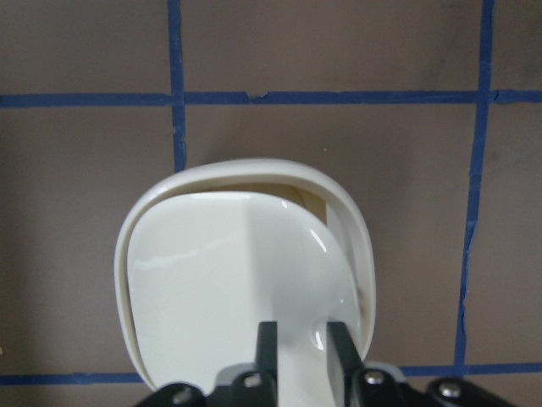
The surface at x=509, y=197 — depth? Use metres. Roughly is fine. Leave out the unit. 0.32
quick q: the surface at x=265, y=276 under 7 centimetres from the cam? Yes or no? no
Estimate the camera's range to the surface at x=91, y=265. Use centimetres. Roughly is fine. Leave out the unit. 32
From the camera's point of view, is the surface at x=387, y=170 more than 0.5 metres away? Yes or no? no
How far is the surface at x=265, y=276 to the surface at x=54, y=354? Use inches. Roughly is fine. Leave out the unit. 10
